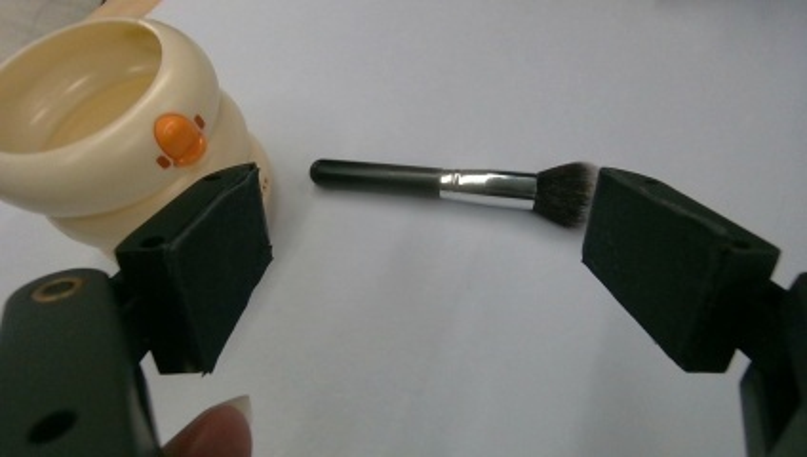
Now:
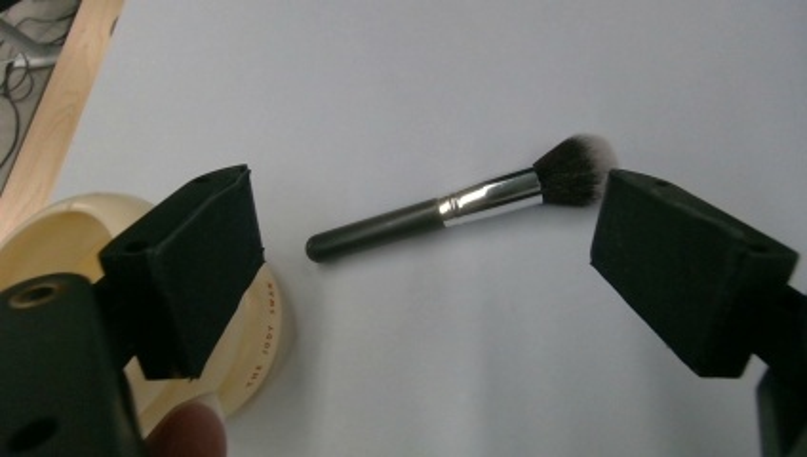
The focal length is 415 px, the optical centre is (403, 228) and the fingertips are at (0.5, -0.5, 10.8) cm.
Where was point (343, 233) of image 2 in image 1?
[348, 166]
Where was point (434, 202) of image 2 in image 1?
[438, 171]
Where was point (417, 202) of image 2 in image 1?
[423, 165]
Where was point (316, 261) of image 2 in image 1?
[315, 182]
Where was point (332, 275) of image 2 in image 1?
[322, 199]
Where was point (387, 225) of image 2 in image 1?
[389, 174]
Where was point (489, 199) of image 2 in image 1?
[487, 187]
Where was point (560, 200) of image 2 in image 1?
[548, 213]
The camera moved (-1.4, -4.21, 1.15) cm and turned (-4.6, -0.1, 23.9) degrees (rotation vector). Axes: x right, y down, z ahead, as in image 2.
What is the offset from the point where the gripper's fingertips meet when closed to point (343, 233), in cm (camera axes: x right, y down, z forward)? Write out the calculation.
Match in image 1: (348, 166)
Lens distortion: small
Without the rotation = (348, 166) rotated by (4.6, 0.1, -23.9) degrees = (320, 160)
Shift in y = 160 − 233 = -73 px
Pixels from centre = 160 − 228 = -68 px
Depth = (focal length × move down − pixels from centre × move ahead) / shift = (415 × (-4.21) − (-68) × 1.15) / (-73) = (-1747.15 − (-78.2)) / (-73) = -1668.95 / (-73) = 22.9 cm
Right of the camera = (x − centre x) × depth / focal length = (343 − 403) × 22.9 / 415 = -3.3 cm
Down from the camera = (y − centre y) × depth / focal length = (233 − 228) × 22.9 / 415 = 0.3 cm
From the fingertips = (right, down, depth) − fingertips = (-3.3, 0.3, 22.9) − (0.5, -0.5, 10.8) = (-3.8, 0.8, 12.1) cm
Would the fingertips close on that exact spot? no
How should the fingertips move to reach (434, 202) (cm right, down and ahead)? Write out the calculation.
Match in image 1: (438, 171)
Lens distortion: small
Without the rotation = (438, 171) rotated by (4.6, 0.1, -23.9) degrees = (406, 128)
Shift in y = 128 − 202 = -74 px
Pixels from centre = 128 − 228 = -100 px
Depth = (focal length × move down − pixels from centre × move ahead) / shift = (415 × (-4.21) − (-100) × 1.15) / (-74) = (-1747.15 − (-115)) / (-74) = -1632.15 / (-74) = 22.1 cm
Right of the camera = (x − centre x) × depth / focal length = (434 − 403) × 22.1 / 415 = 1.7 cm
Down from the camera = (y − centre y) × depth / focal length = (202 − 228) × 22.1 / 415 = -1.4 cm
From the fingertips = (right, down, depth) − fingertips = (1.7, -1.4, 22.1) − (0.5, -0.5, 10.8) = (1.2, -0.9, 11.3) cm
Would the fingertips close on that exact spot? no
